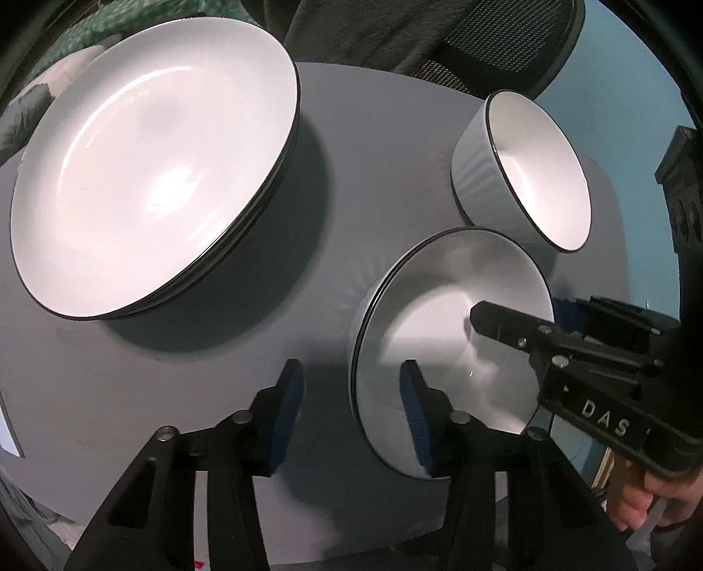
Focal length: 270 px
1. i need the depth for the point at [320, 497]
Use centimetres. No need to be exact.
14cm
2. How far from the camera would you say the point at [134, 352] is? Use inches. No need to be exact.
5in
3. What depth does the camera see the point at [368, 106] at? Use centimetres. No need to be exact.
15cm
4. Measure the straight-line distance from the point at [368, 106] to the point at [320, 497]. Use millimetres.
265mm
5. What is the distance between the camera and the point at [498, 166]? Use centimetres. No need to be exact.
11cm
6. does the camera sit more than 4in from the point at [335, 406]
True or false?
true
